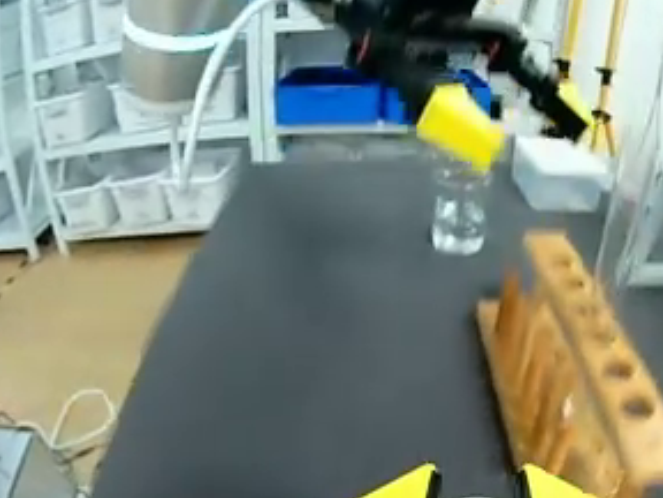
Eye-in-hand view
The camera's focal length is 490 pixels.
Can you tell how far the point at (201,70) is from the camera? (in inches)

About 15.0 inches from the camera.

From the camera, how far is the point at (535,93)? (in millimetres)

Depth: 286 millimetres.

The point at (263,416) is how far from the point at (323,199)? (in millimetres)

Just about 384 millimetres.

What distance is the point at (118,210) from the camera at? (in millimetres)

Somewhere near 2167 millimetres.

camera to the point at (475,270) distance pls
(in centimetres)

Around 49.0 centimetres.

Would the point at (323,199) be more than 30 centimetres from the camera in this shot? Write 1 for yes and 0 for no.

1

